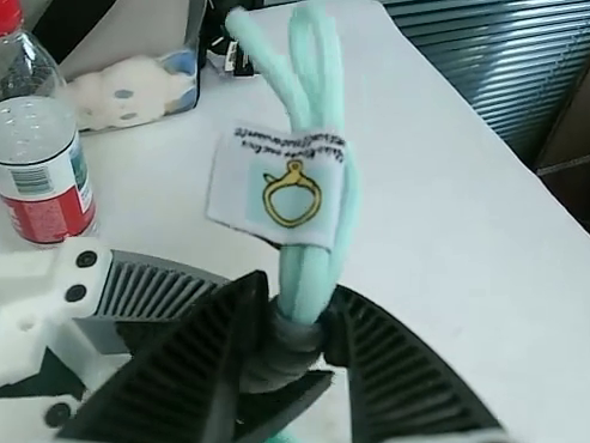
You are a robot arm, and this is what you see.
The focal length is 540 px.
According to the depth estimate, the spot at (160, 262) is 0.154m from the camera.
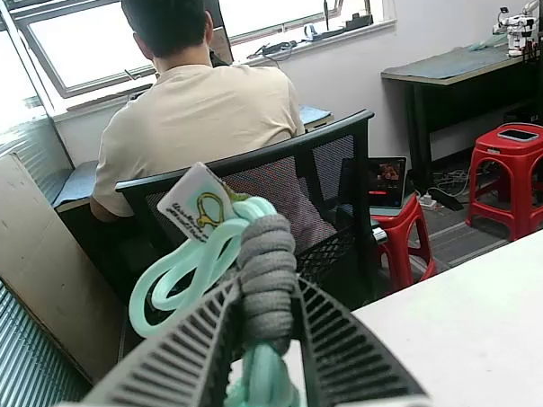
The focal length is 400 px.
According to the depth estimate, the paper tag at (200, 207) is 0.160m from the camera.
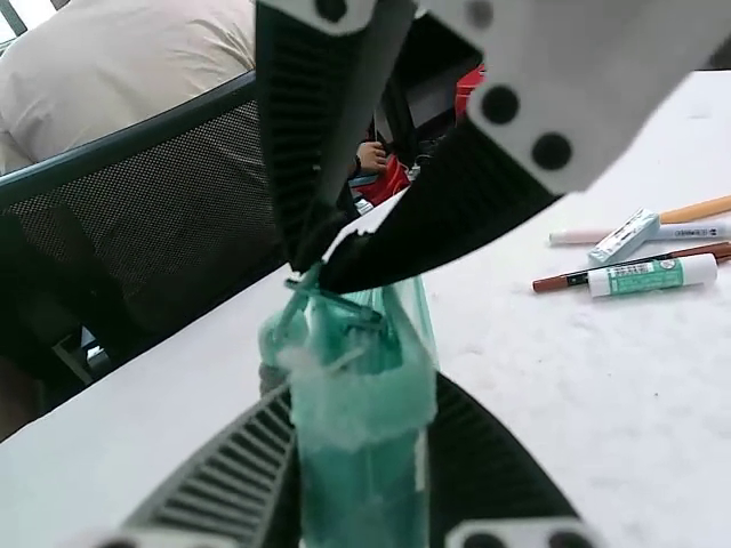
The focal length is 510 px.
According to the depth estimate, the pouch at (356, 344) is 0.116m from the camera.
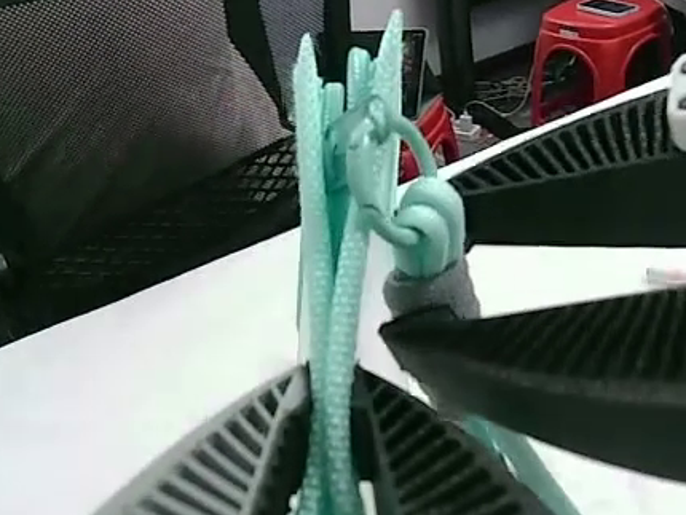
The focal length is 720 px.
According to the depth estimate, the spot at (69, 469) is 0.438m from the camera.
